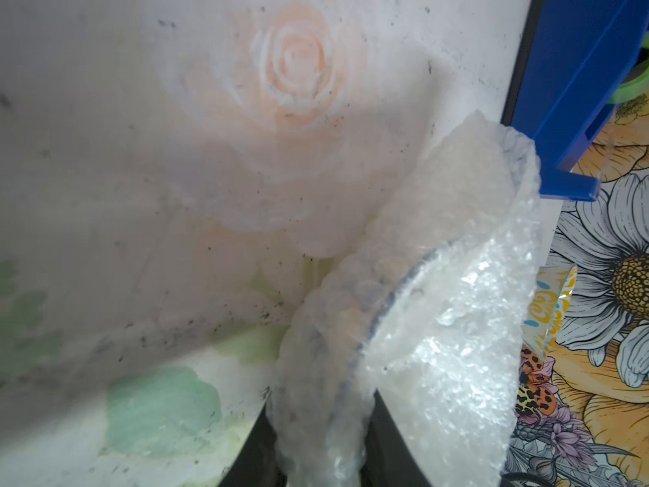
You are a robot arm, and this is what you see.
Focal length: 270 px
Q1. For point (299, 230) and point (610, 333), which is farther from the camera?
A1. The more distant is point (610, 333).

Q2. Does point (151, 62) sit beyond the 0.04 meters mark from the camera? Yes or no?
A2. yes

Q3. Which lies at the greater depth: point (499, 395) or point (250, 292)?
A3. Point (499, 395) is deeper.

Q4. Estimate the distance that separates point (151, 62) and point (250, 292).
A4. The distance is about 0.071 meters.

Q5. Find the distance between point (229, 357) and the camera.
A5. Point (229, 357) sits about 0.106 meters away.

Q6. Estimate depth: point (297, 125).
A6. About 0.097 meters from the camera.

